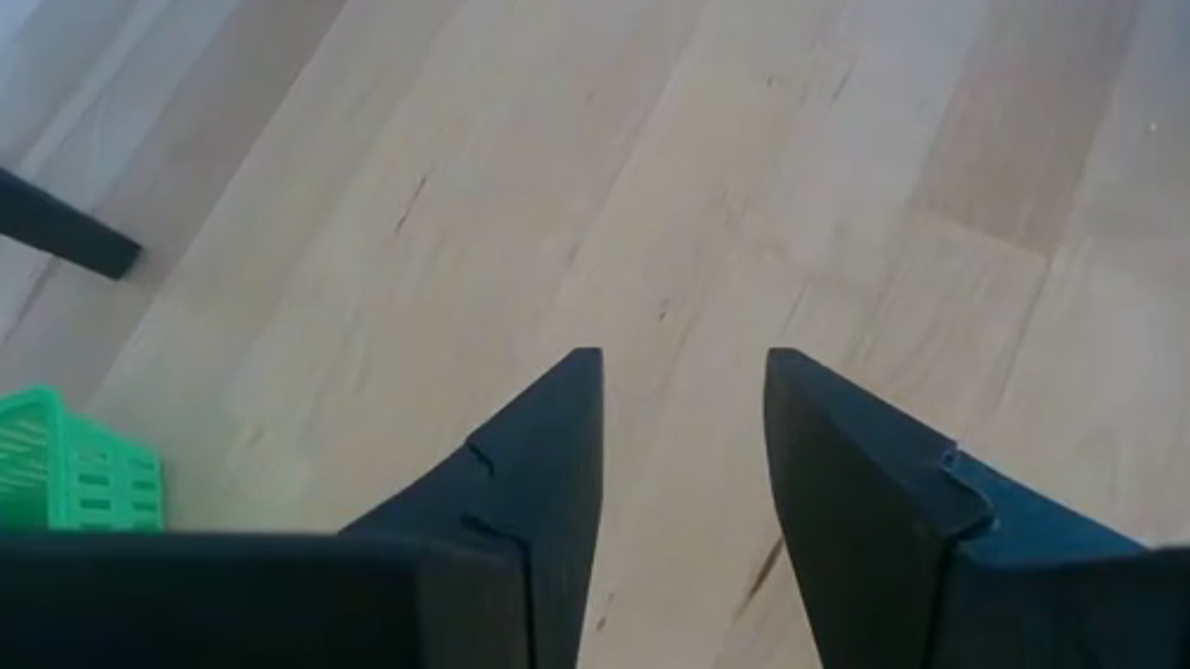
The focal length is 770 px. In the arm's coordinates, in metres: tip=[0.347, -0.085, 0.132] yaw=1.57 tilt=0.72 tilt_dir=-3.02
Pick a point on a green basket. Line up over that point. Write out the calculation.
Green basket: at (22, 457)
Spot straight below the gripper: (695, 469)
Offset right in the picture ≈ -0.207 m
Offset up in the picture ≈ 0.004 m
Picture right, in the arm's axes = (cos(yaw), sin(yaw)) = (cos(1.57), sin(1.57)) = (0.001, 1.000)
Picture up, in the arm's axes = (-sin(yaw), cos(yaw)) = (-1.000, 0.001)
Move = offset right · picture right + offset up · picture up = -0.207 · (0.001, 1.000) + 0.004 · (-1.000, 0.001) = (-0.004, -0.207) m
Goal = tip + move = (0.347, -0.085) + (-0.004, -0.207) = (0.343, -0.292) m
Length of the move = √((-0.004)² + (-0.207)²) = 0.207 m
Lined up before moving (within 0.02 m)? 0.207 ≥ 0.02, so no
